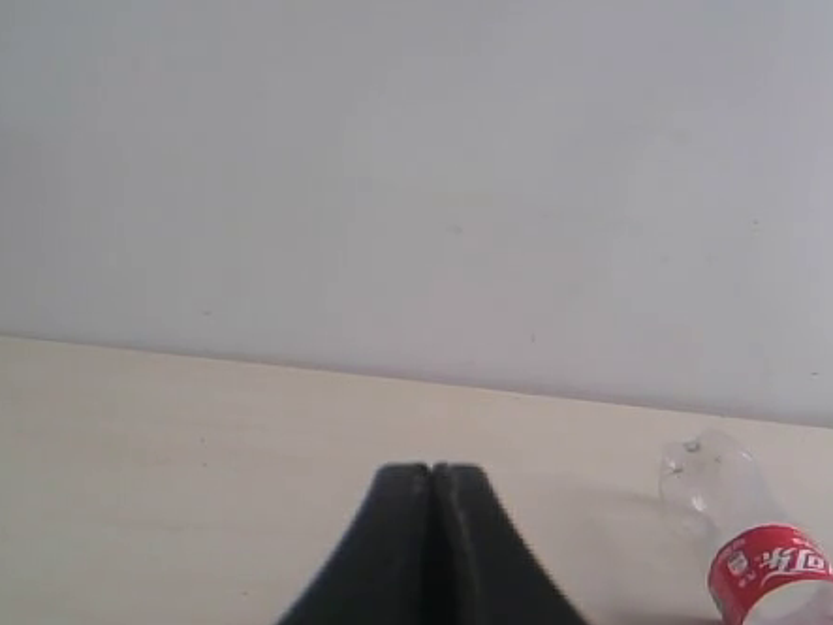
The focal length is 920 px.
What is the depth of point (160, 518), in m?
0.499
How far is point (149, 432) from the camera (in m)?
0.576
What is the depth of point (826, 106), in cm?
68.2
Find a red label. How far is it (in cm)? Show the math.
Position in the image: (768, 558)
Edge pixels: (712, 596), (815, 546)
Apparent size = sqrt((815 - 712)^2 + (596 - 546)^2) = 114 px
Actual size ≈ 5.7 cm
Depth = focal length * actual size / apparent size = 920 * 5.7 / 114 = 46.0 cm
